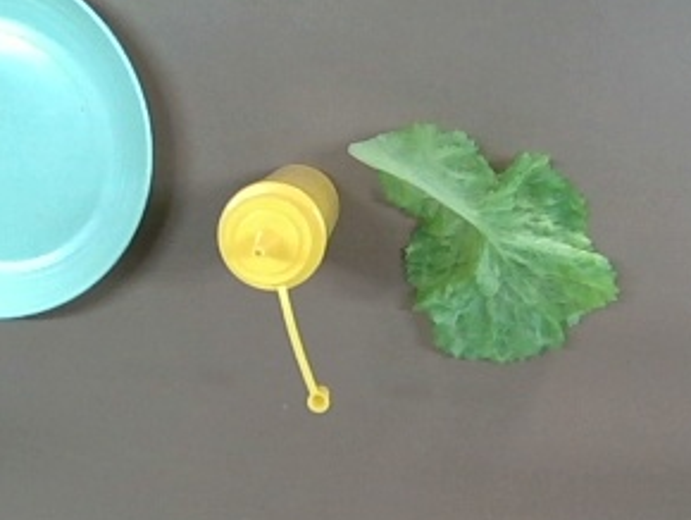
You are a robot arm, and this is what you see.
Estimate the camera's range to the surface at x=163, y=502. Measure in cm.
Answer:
58.4 centimeters
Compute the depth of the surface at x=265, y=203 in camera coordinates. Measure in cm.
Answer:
39.9 centimeters
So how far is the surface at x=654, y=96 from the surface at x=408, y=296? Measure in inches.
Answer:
7.1 inches
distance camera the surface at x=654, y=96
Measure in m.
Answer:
0.527 meters
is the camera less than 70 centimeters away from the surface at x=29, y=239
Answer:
Yes
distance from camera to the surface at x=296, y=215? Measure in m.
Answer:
0.397 meters
